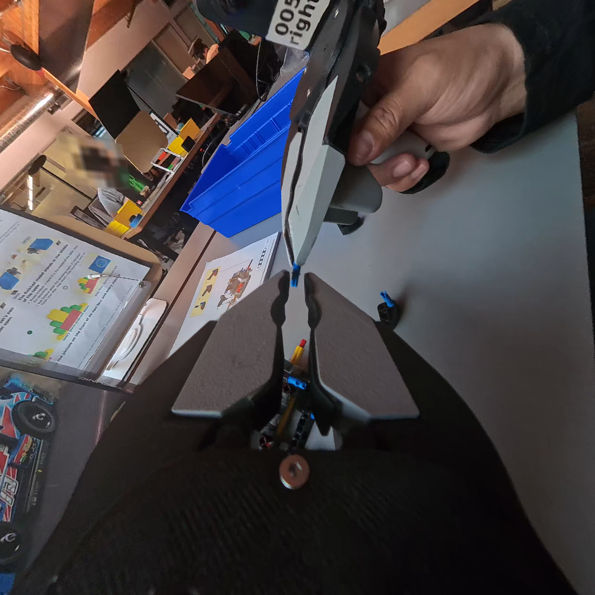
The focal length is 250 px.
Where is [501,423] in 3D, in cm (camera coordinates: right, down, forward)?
(10.9, 6.7, 13.3)

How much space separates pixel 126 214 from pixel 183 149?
647 millimetres

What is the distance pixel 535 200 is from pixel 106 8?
7836mm

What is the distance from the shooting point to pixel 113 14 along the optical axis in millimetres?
4726

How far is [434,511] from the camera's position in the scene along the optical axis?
0.045 meters

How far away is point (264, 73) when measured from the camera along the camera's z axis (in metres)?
0.777

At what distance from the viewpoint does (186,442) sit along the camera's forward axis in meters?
0.058

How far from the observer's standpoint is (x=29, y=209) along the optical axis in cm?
432.3

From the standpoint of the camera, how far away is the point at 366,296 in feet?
0.755

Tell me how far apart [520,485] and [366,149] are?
0.621 ft

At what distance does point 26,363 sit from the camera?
321 millimetres

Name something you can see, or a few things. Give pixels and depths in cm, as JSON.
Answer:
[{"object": "blue bin", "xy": [251, 167], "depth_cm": 35.0}, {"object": "blue pin", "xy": [385, 297], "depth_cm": 19.3}]

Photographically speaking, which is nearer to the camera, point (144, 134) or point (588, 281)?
point (588, 281)

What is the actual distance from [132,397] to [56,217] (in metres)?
0.612

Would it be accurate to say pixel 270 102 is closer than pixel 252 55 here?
Yes

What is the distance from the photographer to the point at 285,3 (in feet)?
0.492

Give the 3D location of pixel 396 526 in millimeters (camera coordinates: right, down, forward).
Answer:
(17, 39, 43)

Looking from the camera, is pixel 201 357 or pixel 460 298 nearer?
pixel 201 357
